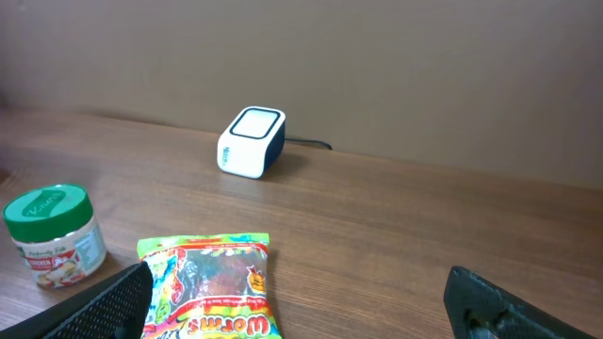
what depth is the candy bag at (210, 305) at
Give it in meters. 0.252
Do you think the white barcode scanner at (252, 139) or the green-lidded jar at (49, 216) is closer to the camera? green-lidded jar
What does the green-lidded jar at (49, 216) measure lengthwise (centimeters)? 9.9
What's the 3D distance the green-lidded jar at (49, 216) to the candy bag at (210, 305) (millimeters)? 167
